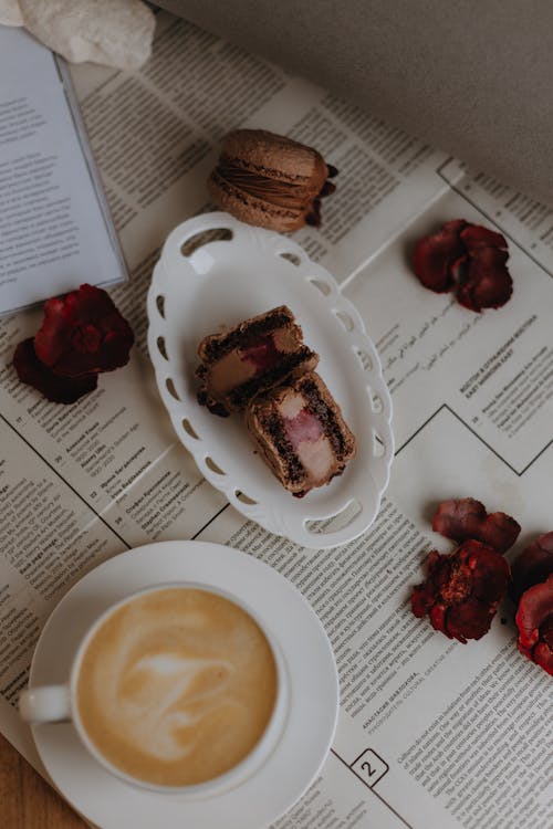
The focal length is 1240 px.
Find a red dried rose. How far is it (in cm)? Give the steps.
Location: (462, 590)
Endpoints: (435, 628), (491, 547)
Apparent size = sqrt((491 - 435)^2 + (628 - 547)^2) = 98 px
Actual size: about 4.9 cm
Distance = focal length * actual size / apparent size = 1240 * 4.9 / 98 = 62.0 cm
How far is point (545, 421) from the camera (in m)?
0.647
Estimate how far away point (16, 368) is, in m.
0.619
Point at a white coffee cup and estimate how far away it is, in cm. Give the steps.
Location: (70, 711)
Endpoints: (23, 691), (287, 711)
Apparent size = sqrt((287 - 23)^2 + (711 - 691)^2) = 265 px
Actual size: about 11.3 cm
Distance = focal length * actual size / apparent size = 1240 * 11.3 / 265 = 52.9 cm
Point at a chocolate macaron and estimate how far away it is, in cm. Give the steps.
Location: (270, 180)
Endpoints: (217, 164), (327, 195)
Apparent size = sqrt((327 - 217)^2 + (195 - 164)^2) = 114 px
Actual size: about 5.7 cm
Distance = focal length * actual size / apparent size = 1240 * 5.7 / 114 = 62.0 cm
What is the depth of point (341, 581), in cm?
62.6
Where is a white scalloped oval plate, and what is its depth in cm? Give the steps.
Location: (327, 328)
Endpoints: (191, 219), (347, 541)
Apparent size = sqrt((347 - 191)^2 + (541 - 219)^2) = 358 px
Actual size: about 17.9 cm
Distance = focal length * actual size / apparent size = 1240 * 17.9 / 358 = 62.0 cm
